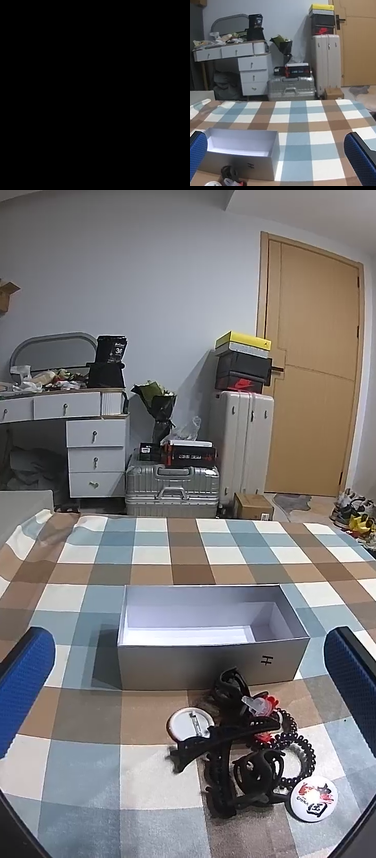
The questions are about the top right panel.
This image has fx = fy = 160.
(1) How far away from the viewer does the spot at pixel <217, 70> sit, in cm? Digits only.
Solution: 227.3
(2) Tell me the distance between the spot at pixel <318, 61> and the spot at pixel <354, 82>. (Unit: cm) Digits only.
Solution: 88.3
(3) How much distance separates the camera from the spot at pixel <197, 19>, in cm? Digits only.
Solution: 194.2
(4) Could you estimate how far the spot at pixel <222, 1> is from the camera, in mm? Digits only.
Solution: 2022
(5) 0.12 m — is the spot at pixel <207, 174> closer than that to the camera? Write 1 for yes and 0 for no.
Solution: 0
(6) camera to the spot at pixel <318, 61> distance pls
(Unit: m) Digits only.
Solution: 1.701
